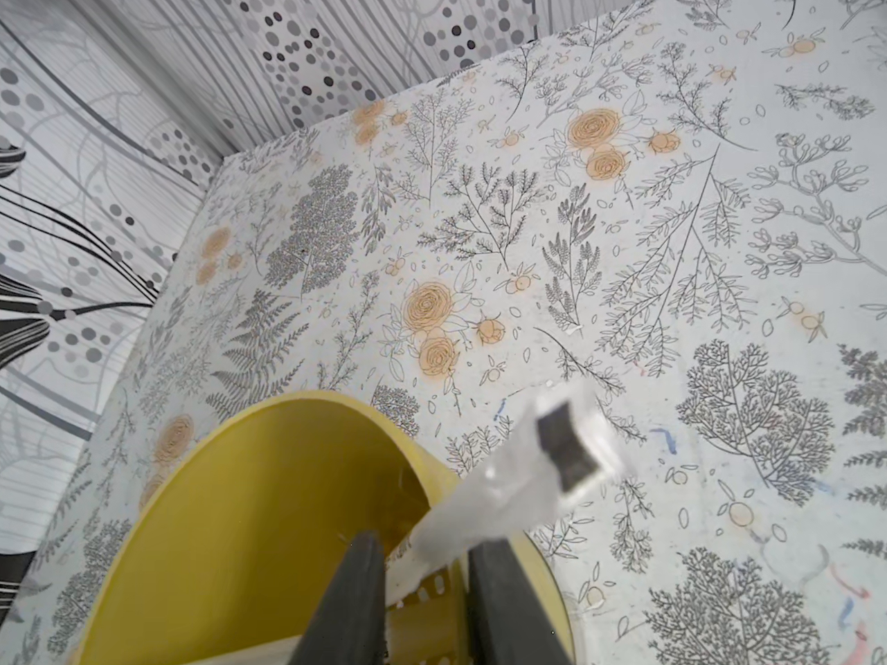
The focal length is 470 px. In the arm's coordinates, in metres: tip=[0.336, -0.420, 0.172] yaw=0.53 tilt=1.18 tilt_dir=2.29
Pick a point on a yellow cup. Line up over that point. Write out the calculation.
Yellow cup: pixel (262, 479)
Spot straight below the gripper: (575, 619)
Error right in the image ~ -0.071 m
Error up in the image ~ 0.030 m
Image right, in the arm's axes = (cos(yaw), sin(yaw)) = (cos(0.53), sin(0.53)) = (0.863, 0.506)
Image up, in the arm's axes = (-sin(yaw), cos(yaw)) = (-0.506, 0.863)
Move = error right * image right + error up * image up = -0.071 * (0.863, 0.506) + 0.030 * (-0.506, 0.863) = (-0.076, -0.010) m
Target = tip + move = (0.336, -0.420) + (-0.076, -0.010) = (0.260, -0.430) m
Distance to move = sqrt((-0.076)**2 + (-0.010)**2) = 0.077 m
Lined up before the move (within 0.02 m)? 0.077 >= 0.02, so no
